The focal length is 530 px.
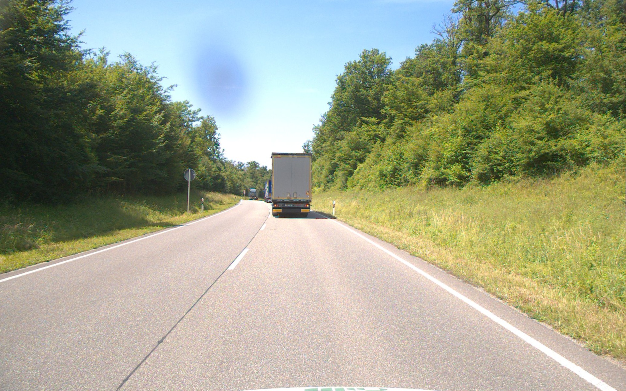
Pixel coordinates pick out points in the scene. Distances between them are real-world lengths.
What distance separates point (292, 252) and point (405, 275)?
448 cm

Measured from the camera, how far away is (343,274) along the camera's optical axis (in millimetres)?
10112

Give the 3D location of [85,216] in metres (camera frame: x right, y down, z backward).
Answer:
(-10.70, 1.08, -24.23)

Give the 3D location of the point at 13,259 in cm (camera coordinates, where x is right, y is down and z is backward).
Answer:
(-697, 147, -1207)

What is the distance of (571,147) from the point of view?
23369 mm

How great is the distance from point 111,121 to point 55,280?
27.1 m

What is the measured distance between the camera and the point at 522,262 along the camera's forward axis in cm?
1180

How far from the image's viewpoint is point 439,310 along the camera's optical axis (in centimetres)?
705

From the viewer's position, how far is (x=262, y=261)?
1185 cm

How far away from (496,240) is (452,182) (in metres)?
19.4

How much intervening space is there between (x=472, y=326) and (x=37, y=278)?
762 cm

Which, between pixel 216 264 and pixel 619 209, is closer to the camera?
pixel 216 264

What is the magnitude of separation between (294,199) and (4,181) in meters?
15.5

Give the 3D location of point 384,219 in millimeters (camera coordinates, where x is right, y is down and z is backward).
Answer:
(3558, 1404, -28396)

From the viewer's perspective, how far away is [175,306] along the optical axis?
7142 mm

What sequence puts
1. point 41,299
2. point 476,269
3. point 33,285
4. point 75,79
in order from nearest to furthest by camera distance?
point 41,299 < point 33,285 < point 476,269 < point 75,79

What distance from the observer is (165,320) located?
20.8 feet

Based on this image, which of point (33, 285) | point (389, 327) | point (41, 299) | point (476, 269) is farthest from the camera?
point (476, 269)

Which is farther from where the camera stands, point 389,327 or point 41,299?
point 41,299

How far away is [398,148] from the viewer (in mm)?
49180

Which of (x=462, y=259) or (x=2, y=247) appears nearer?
(x=462, y=259)

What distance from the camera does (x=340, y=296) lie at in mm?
7878

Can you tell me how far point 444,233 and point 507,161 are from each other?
11578mm
